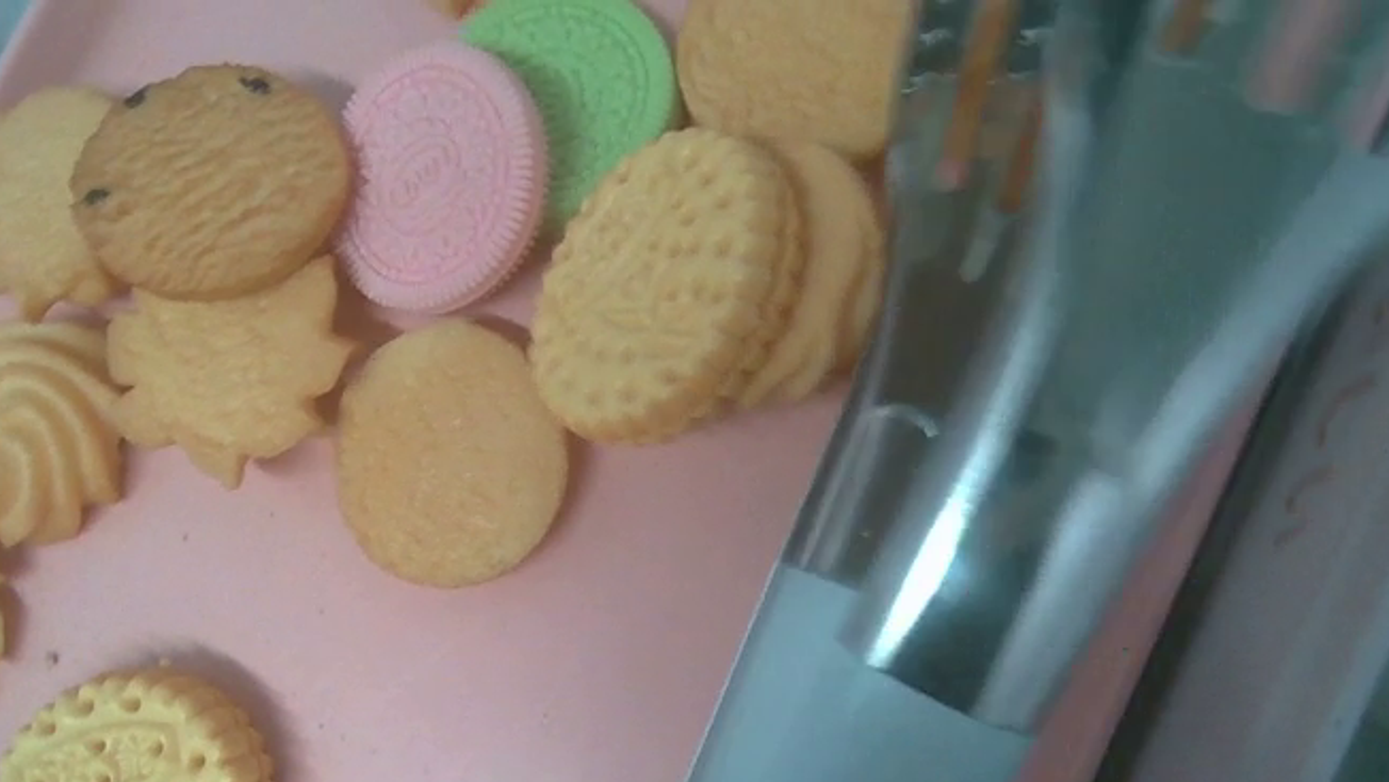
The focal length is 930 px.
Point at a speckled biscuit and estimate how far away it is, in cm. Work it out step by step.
Position in the image: (214, 171)
Endpoints: (83, 233), (342, 135)
Span in pixels = √((342 - 83)² + (233 - 135)²) = 277 px
True span ≈ 4.3 cm
Depth = focal length · true span / span in pixels = 930 · 4.3 / 277 = 14.4 cm
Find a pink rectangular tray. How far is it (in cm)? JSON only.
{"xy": [482, 714], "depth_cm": 14.7}
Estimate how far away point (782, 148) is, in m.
0.132
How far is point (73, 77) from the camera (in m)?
0.175
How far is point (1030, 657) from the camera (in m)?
0.088
